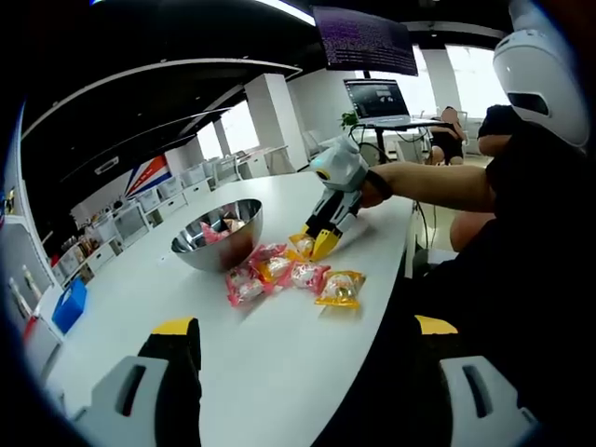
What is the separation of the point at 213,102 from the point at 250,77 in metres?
1.469

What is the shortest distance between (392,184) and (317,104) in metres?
4.969

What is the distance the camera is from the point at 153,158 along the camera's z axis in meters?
5.461

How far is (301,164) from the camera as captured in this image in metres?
4.497

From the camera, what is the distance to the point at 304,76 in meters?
3.979

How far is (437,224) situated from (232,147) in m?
5.727

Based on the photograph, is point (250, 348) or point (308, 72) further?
point (308, 72)

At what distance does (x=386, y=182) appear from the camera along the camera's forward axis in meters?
0.317

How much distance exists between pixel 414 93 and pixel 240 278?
4.545 m

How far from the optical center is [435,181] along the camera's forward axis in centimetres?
28.6

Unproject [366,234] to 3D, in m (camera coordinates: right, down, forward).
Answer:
(0.112, 0.014, 0.347)

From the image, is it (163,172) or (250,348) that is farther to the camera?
(163,172)

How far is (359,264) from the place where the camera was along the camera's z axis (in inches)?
11.17

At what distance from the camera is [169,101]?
2791 millimetres

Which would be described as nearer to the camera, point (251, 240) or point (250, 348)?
point (250, 348)

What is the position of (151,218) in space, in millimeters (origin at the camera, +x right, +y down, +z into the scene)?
(-1898, -104, 1877)

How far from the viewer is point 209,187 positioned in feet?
7.952

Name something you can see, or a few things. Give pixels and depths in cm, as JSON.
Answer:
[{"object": "white table", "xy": [279, 362], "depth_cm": 17.4}, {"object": "laptop", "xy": [378, 99], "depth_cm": 77.2}, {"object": "steel bowl", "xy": [216, 244], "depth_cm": 27.0}]
